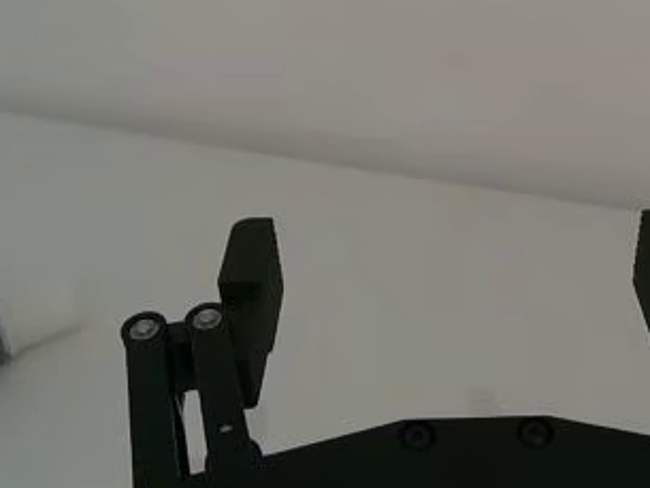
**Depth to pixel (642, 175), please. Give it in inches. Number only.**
14.4

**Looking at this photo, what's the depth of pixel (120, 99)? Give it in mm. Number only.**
456

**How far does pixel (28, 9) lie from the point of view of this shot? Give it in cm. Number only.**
44.1

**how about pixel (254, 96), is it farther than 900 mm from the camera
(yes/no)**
No

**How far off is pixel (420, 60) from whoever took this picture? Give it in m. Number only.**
0.375

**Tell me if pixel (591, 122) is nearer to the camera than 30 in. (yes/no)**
Yes

